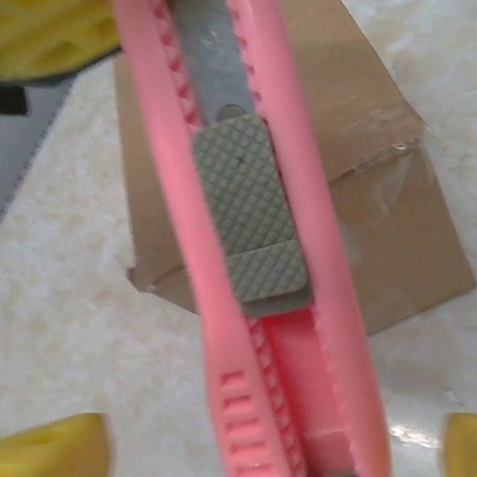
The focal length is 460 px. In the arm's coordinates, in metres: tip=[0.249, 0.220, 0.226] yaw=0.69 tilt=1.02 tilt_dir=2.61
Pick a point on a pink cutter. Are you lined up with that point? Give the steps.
Pink cutter: at (295, 403)
Where the gripper would land if it went straight down: (276, 437)
Error right in the picture: about 0.008 m
Error up in the picture: about 0.005 m
Picture right, in the arm's axes = (cos(yaw), sin(yaw)) = (cos(0.69), sin(0.69)) = (0.771, 0.637)
Picture up, in the arm's axes = (-sin(yaw), cos(yaw)) = (-0.637, 0.771)
Move = error right * picture right + error up * picture up = 0.008 * (0.771, 0.637) + 0.005 * (-0.637, 0.771) = (0.003, 0.009) m
Target = tip + move = (0.249, 0.220) + (0.003, 0.009) = (0.252, 0.229) m
Distance to move = sqrt(0.003^2 + 0.009^2) = 0.009 m
Lined up (within 0.02 m)? 0.009 < 0.02, so yes
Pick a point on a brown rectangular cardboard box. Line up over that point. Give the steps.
Brown rectangular cardboard box: at (409, 264)
Where the gripper would land if it went straight down: (276, 437)
Error right in the picture: about 0.007 m
Error up in the picture: about 0.099 m
Picture right, in the arm's axes = (cos(yaw), sin(yaw)) = (cos(0.69), sin(0.69)) = (0.771, 0.637)
Picture up, in the arm's axes = (-sin(yaw), cos(yaw)) = (-0.637, 0.771)
Move = error right * picture right + error up * picture up = 0.007 * (0.771, 0.637) + 0.099 * (-0.637, 0.771) = (-0.058, 0.081) m
Target = tip + move = (0.249, 0.220) + (-0.058, 0.081) = (0.191, 0.301) m
Distance to move = sqrt((-0.058)^2 + 0.081^2) = 0.100 m
Lined up to begin with (within 0.02 m)? 0.100 >= 0.02, so no
